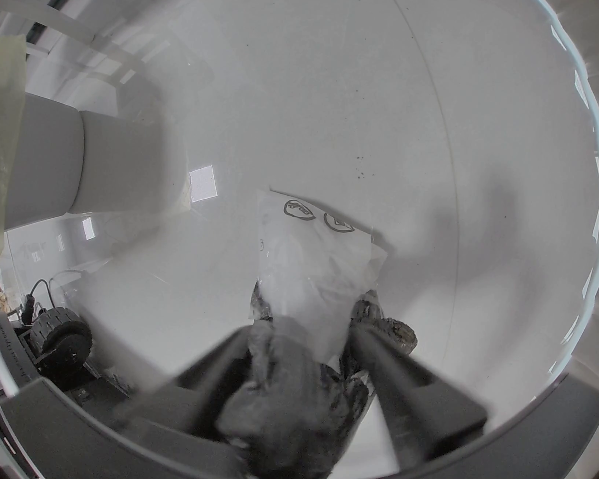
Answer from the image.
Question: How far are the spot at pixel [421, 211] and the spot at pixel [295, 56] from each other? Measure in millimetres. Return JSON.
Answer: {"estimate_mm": 185}

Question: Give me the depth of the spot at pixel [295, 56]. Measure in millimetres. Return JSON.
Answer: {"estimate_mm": 131}

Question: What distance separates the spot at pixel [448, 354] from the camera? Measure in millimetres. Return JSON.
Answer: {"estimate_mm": 191}

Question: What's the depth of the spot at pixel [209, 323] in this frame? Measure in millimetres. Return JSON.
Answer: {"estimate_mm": 191}

